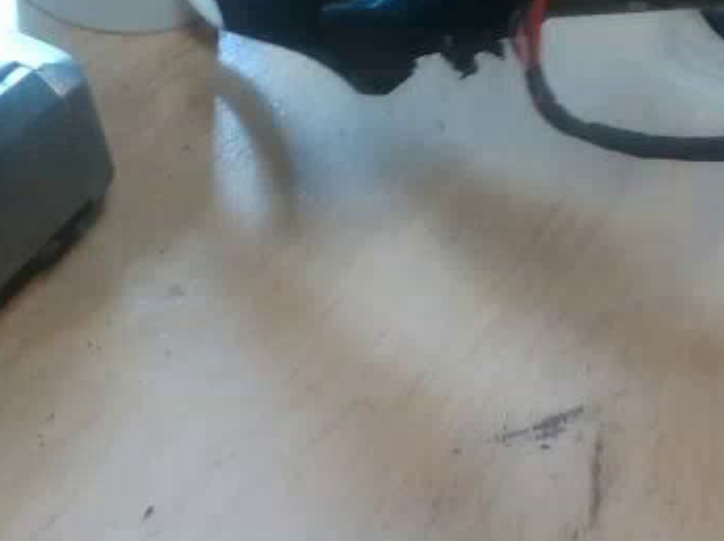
In three-dimensional space, how far apart are the worktop seen at (437, 351) and the espresso machine seen at (17, 193)?
Answer: In the real scene, the worktop seen at (437, 351) and the espresso machine seen at (17, 193) are separated by 0.132 meters, point to point.
I'd like the distance from the camera to the spot at (229, 63).
Answer: In camera coordinates, the spot at (229, 63) has a depth of 0.492 meters.
Now find how far the spot at (607, 435) is from the spot at (229, 63).
Answer: The spot at (229, 63) and the spot at (607, 435) are 0.211 meters apart.
What's the as-the-crow-flies distance from the spot at (179, 227) to the spot at (561, 13)?
Answer: As the crow flies, the spot at (179, 227) to the spot at (561, 13) is 0.142 meters.
Give me the direct distance from the spot at (590, 212) to the spot at (519, 204).
Answer: As the crow flies, the spot at (590, 212) to the spot at (519, 204) is 0.026 meters.
